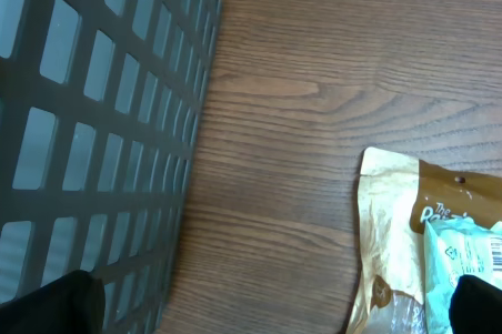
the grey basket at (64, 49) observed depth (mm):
120
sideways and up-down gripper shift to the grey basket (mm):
68 to the left / 54 up
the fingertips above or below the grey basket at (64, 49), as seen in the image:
below
